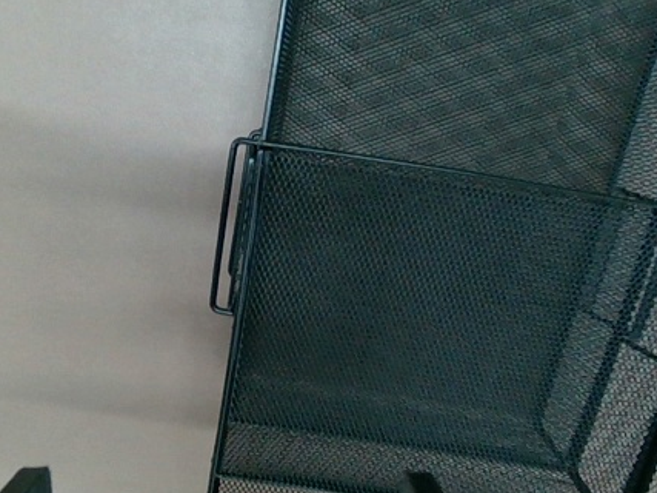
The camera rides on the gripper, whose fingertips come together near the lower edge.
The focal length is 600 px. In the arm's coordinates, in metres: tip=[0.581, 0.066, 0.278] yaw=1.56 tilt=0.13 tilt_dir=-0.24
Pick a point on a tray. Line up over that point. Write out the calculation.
Tray: pixel (239, 265)
Where the gripper would land: (263, 257)
Gap right in the picture ≈ -0.008 m
Gap up in the picture ≈ 0.025 m
Picture right, in the arm's axes = (cos(yaw), sin(yaw)) = (cos(1.56), sin(1.56)) = (0.011, 1.000)
Picture up, in the arm's axes = (-sin(yaw), cos(yaw)) = (-1.000, 0.011)
Move = gap right × picture right + gap up × picture up = -0.008 × (0.011, 1.000) + 0.025 × (-1.000, 0.011) = (-0.025, -0.008) m
New position = tip + move = (0.581, 0.066) + (-0.025, -0.008) = (0.556, 0.058) m
Length of the move = √((-0.025)² + (-0.008)²) = 0.026 m
Lined up already (within 0.02 m)? 0.026 ≥ 0.02, so no
